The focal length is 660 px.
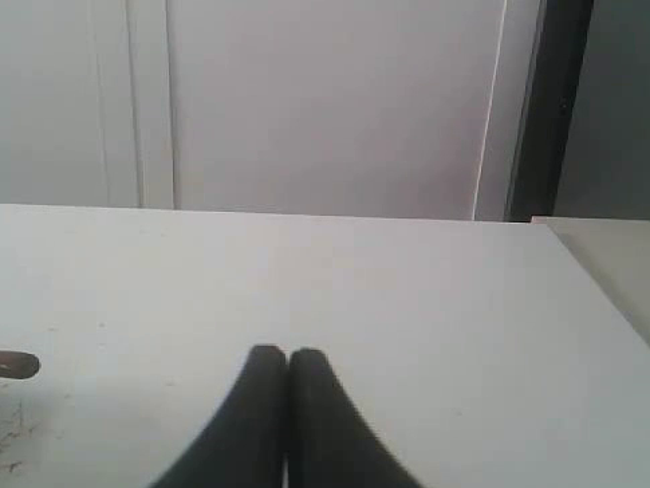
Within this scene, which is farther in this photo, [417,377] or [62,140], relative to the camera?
[62,140]

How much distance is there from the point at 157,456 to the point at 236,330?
0.135 meters

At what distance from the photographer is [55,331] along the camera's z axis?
1.638ft

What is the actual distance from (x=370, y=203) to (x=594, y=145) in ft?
0.864

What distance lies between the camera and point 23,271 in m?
0.593

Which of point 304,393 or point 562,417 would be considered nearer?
point 304,393

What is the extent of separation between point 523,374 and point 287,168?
0.429 metres

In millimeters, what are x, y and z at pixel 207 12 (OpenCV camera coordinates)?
(-132, -259, 727)

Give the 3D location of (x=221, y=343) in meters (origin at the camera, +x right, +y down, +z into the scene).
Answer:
(-0.076, 0.073, 0.484)

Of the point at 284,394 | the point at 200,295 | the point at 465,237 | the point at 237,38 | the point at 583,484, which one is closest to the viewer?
the point at 284,394

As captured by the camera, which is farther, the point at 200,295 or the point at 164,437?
the point at 200,295

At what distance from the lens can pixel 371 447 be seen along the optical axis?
84mm

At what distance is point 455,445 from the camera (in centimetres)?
39.3

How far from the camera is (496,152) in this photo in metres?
0.788

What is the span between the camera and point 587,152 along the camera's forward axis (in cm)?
78.4

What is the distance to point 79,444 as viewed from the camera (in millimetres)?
390

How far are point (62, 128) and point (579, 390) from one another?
63.4cm

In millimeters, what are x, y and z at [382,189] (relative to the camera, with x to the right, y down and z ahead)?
(70, -67, 811)

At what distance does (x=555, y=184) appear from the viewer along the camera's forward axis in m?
0.798

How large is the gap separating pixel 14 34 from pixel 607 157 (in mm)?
697

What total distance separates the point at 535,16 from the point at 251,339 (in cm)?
48.6

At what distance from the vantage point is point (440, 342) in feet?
1.600

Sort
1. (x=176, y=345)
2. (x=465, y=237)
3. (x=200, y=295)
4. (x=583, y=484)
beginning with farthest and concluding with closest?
(x=465, y=237)
(x=200, y=295)
(x=176, y=345)
(x=583, y=484)
